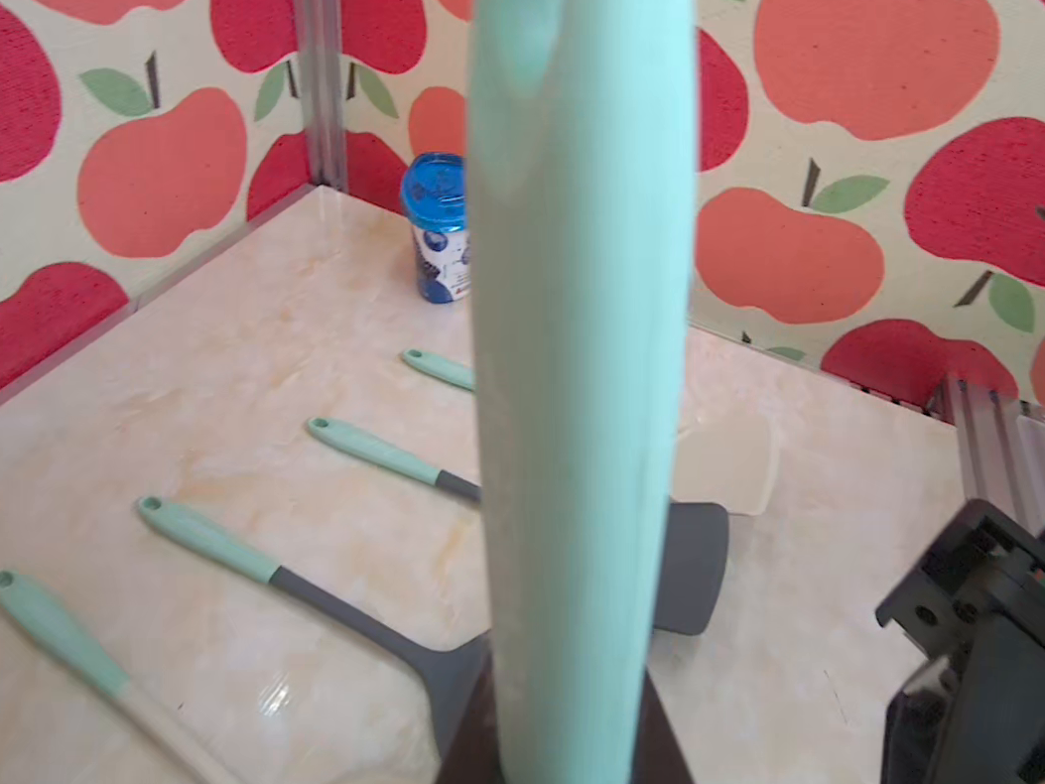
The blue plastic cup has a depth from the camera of 23.3 in.
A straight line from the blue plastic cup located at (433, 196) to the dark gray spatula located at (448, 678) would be 14.2 in long.
